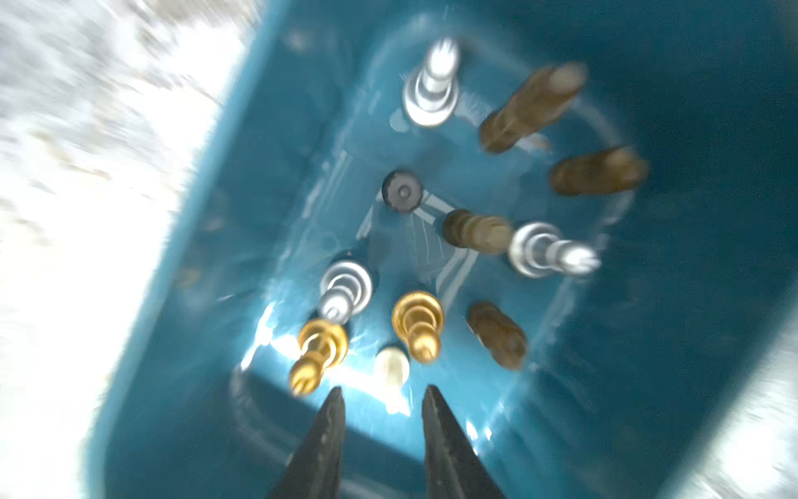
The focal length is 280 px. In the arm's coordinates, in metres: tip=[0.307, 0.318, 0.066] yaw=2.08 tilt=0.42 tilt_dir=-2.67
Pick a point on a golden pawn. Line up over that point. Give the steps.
Golden pawn: pixel (419, 317)
Spot straight below the gripper: (386, 342)
Gap right in the image ≈ 0.015 m
Gap up in the image ≈ 0.017 m
Image right, in the arm's axes = (cos(yaw), sin(yaw)) = (cos(2.08), sin(2.08)) = (-0.487, 0.873)
Image up, in the arm's axes = (-sin(yaw), cos(yaw)) = (-0.873, -0.487)
Move = gap right × image right + gap up × image up = 0.015 × (-0.487, 0.873) + 0.017 × (-0.873, -0.487) = (-0.022, 0.005) m
Target = tip + move = (0.307, 0.318) + (-0.022, 0.005) = (0.285, 0.323) m
Length of the move = √((-0.022)² + 0.005²) = 0.023 m
Already lined up (within 0.02 m)? 0.023 ≥ 0.02, so no
